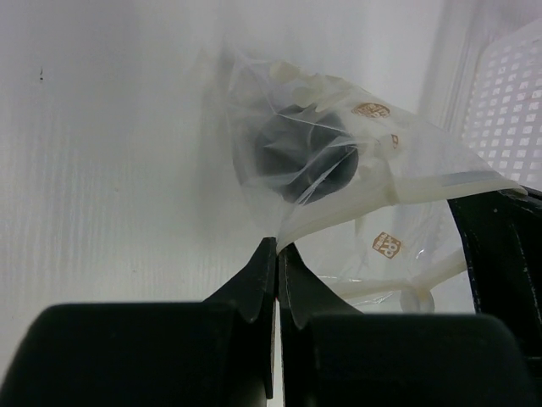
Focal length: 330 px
The fake food at (300, 157) is to the right of the end effector, true? Return a boolean.
True
how far do I still have to push forward to be even with the fake food at (300, 157)
Answer in inches. Round it. Tell me briefly.
Close to 3 inches.
